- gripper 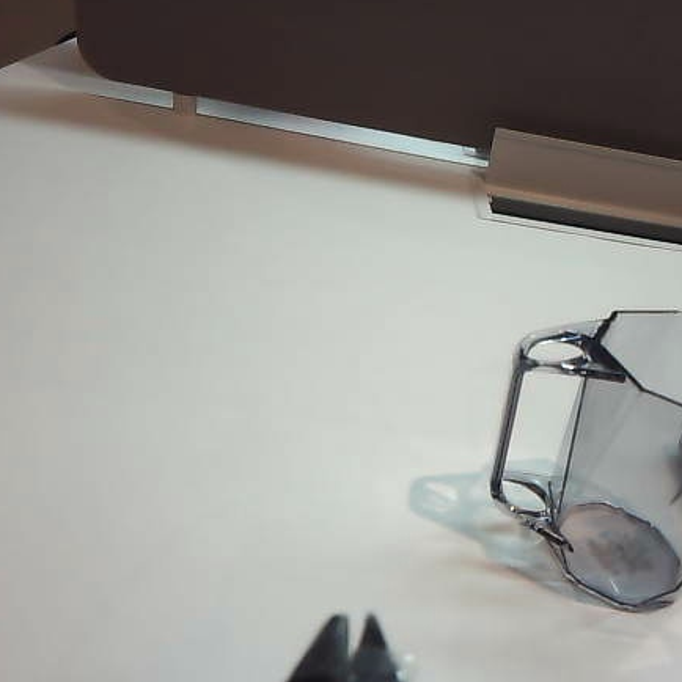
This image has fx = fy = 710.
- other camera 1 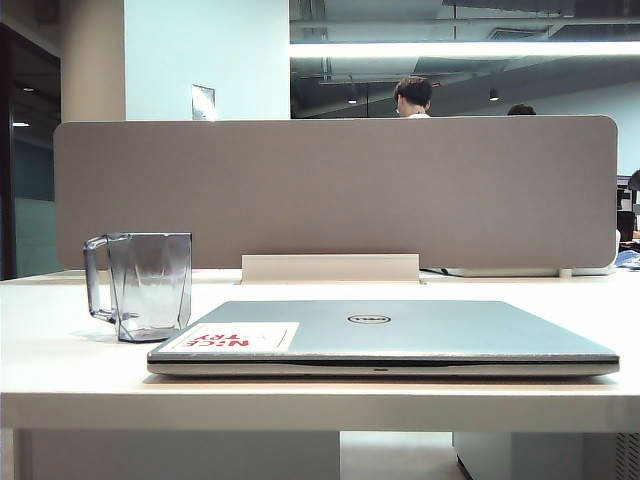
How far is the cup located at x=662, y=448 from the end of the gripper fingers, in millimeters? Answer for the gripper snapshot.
around 191 mm
